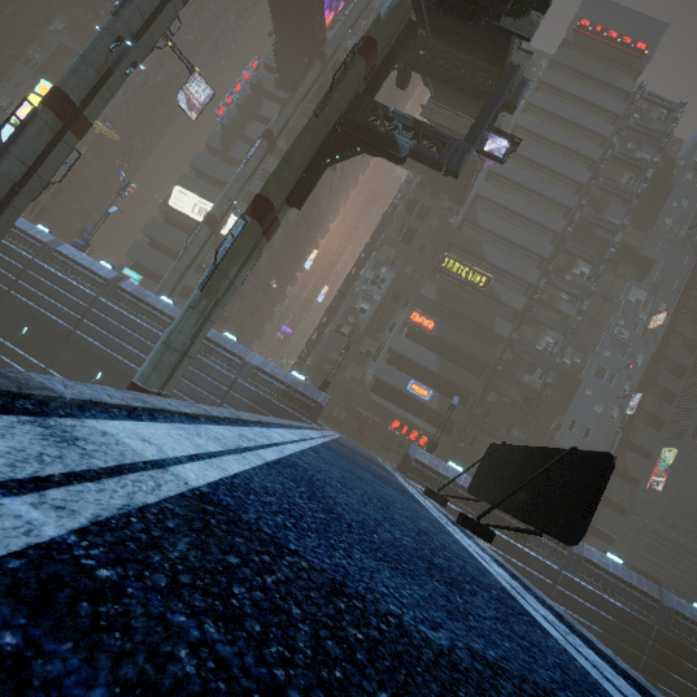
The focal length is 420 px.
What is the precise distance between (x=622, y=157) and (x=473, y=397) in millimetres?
29477

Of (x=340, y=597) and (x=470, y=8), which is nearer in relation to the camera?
(x=340, y=597)

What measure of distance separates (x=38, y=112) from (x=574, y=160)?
44876 millimetres

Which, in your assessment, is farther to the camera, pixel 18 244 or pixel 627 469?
pixel 627 469

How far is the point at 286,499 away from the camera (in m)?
2.77

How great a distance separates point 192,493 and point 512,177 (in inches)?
1848

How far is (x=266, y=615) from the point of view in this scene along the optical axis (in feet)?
4.10

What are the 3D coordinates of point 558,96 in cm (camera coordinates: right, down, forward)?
(2208, -2649, 4405)

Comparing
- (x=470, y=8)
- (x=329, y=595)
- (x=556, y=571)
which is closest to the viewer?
(x=329, y=595)

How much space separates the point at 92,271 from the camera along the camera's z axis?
1202 inches

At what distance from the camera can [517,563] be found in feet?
85.1

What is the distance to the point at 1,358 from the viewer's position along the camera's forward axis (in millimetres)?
28723

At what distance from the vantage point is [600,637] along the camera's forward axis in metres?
25.1

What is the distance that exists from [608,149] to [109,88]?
45555mm

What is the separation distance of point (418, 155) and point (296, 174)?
5.62 meters

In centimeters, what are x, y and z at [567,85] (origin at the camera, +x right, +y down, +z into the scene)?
(2295, -2762, 4391)

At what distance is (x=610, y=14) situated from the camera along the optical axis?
45589 mm

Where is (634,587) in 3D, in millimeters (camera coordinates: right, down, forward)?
(17731, 14850, 26176)

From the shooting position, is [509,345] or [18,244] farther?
[509,345]

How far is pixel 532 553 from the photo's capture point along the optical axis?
26106mm

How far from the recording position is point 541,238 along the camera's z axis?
1611 inches

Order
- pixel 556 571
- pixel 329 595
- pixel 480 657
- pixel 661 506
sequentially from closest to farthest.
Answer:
pixel 329 595, pixel 480 657, pixel 556 571, pixel 661 506

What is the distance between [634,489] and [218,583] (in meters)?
49.4
